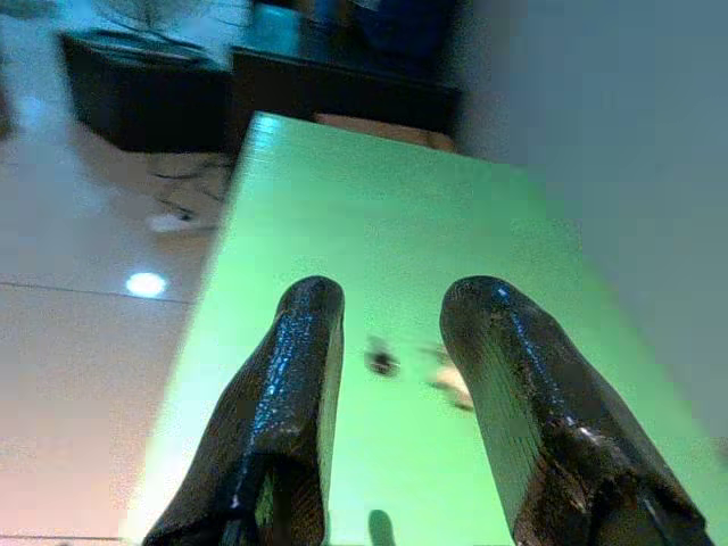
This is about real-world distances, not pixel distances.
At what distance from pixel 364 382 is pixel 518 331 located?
28.6 centimetres

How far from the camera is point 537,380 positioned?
66 millimetres

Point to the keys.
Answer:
(438, 371)

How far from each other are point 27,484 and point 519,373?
89.2cm

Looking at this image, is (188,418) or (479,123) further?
(479,123)

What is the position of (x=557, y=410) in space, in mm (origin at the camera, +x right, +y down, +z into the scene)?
(26, 19, 62)

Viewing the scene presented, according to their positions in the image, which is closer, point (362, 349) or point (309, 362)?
point (309, 362)

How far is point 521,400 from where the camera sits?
6.7 cm

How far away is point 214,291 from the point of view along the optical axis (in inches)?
15.50

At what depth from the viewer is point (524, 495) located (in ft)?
0.220

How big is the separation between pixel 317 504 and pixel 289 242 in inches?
16.40

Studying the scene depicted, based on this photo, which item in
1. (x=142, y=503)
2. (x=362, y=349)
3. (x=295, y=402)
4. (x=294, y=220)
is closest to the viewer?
(x=295, y=402)

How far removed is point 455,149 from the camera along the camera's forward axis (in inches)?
39.72

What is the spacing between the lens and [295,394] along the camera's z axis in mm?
63

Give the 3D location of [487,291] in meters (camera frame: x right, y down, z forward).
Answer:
(0.024, 0.004, 0.090)

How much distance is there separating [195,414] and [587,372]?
28.7 cm

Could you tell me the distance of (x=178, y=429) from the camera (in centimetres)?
29.2

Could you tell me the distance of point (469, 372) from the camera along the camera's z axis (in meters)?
0.095
